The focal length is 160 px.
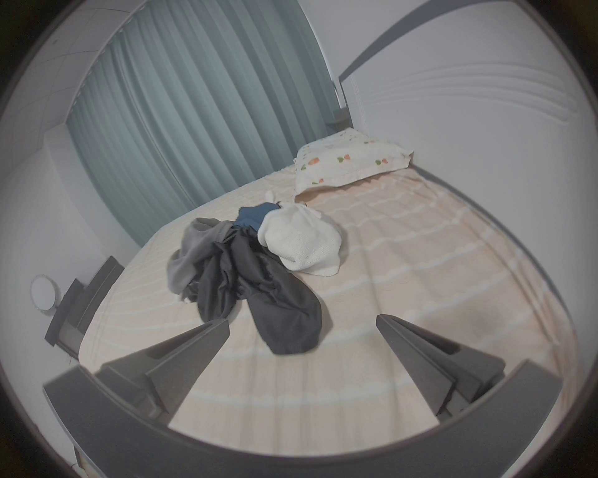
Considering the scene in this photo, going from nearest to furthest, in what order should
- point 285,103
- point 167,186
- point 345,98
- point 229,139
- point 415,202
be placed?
point 415,202 < point 345,98 < point 285,103 < point 229,139 < point 167,186

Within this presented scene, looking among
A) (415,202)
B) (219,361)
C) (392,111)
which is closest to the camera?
(219,361)

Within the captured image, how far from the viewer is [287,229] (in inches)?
11.34

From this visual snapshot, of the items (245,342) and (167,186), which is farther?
(167,186)

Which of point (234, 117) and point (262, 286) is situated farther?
point (234, 117)

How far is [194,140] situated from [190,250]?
56.61 inches

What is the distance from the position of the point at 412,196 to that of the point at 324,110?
121.8 cm

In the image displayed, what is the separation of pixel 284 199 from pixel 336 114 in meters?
0.974

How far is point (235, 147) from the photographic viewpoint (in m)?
1.261

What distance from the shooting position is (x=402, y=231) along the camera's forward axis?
30.1 centimetres

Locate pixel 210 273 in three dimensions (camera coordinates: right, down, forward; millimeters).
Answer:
(-193, 74, 323)

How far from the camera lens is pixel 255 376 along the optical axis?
194 mm

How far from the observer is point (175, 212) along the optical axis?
1.652 meters

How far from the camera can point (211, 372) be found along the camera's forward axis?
21.5 cm

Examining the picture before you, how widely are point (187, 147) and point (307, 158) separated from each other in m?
1.349

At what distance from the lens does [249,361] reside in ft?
0.706

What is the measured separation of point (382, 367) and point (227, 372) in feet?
0.777

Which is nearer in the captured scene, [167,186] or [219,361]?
[219,361]

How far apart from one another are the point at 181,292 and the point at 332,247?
38.6cm

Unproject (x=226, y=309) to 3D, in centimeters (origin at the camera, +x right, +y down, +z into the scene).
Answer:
(-14.3, 13.8, 29.1)

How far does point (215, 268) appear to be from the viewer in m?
0.330

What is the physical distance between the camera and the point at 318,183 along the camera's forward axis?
0.517m

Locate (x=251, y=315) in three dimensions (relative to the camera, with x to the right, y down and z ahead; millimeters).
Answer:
(-91, 146, 286)
